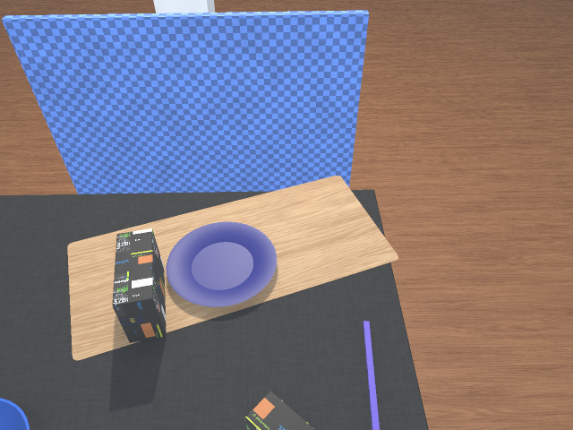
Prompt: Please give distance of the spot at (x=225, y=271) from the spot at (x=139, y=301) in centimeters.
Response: 17.5 cm

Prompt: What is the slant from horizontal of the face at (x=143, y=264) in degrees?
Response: 0°

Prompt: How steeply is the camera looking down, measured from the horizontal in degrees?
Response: 44°

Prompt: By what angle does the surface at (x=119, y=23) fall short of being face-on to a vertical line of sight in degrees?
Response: 90°

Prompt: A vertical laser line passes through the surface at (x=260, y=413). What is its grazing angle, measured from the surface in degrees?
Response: 90°

